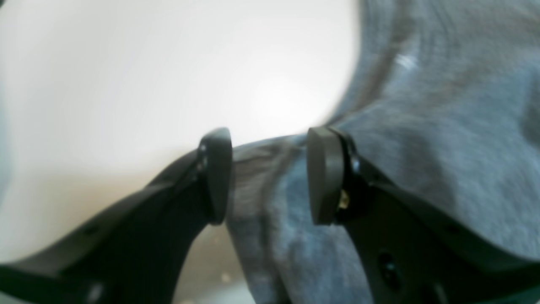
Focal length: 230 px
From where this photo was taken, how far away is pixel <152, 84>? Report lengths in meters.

0.180m.

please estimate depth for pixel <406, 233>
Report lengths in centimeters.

6.2cm.

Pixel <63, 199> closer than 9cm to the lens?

No.

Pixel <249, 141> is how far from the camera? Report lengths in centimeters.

18.3cm.

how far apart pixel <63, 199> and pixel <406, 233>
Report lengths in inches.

8.9in.

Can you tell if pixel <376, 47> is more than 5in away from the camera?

Yes.

